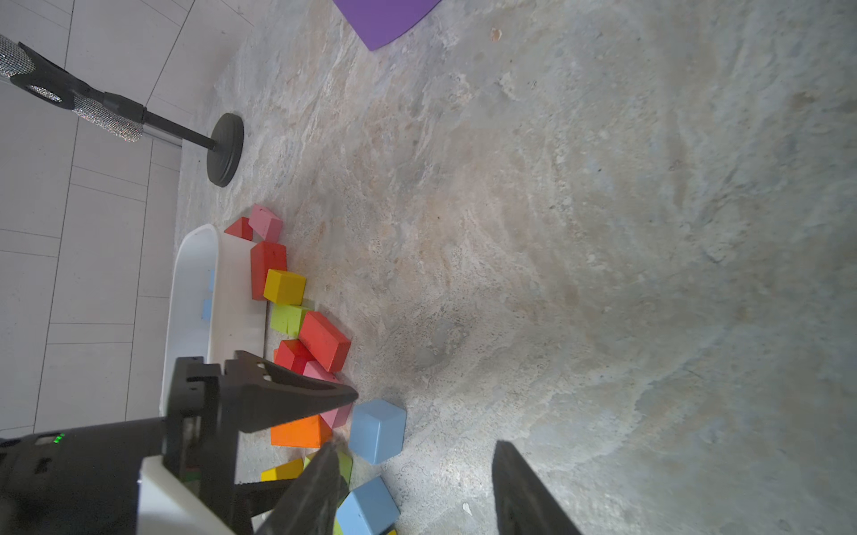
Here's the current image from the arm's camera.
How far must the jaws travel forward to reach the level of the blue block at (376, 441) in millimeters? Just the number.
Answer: 83
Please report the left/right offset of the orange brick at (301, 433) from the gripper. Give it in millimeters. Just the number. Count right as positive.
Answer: -112
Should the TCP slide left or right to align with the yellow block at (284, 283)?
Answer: left
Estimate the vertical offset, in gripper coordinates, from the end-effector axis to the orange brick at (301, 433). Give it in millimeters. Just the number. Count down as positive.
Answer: 164
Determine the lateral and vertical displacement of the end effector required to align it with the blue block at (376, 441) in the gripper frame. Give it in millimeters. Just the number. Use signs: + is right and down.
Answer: -29, 102
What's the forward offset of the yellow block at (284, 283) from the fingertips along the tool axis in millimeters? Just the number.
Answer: 222
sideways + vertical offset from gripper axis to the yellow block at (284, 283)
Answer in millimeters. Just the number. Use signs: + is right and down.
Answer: -142, 55
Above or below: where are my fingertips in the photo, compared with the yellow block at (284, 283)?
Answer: below
